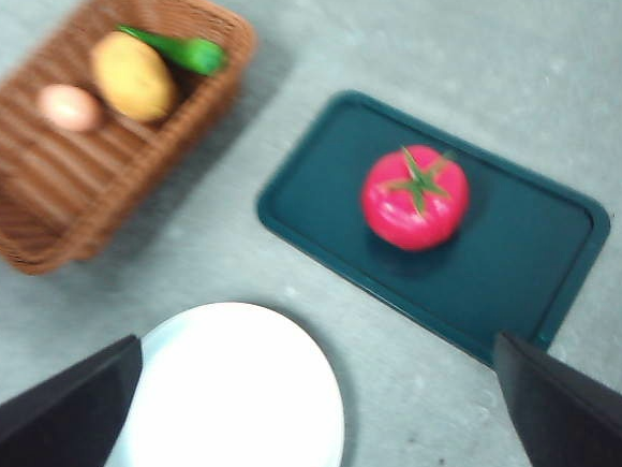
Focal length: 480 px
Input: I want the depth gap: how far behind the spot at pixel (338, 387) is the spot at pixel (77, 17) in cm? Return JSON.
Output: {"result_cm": 11.6}
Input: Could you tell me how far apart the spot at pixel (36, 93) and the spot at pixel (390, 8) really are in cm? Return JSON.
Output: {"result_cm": 37.0}
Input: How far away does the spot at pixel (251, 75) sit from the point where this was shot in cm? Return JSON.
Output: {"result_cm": 50.6}
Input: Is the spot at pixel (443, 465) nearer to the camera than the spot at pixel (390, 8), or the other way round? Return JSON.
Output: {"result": "spot at pixel (443, 465)"}
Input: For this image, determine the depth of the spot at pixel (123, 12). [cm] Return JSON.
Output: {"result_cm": 50.3}
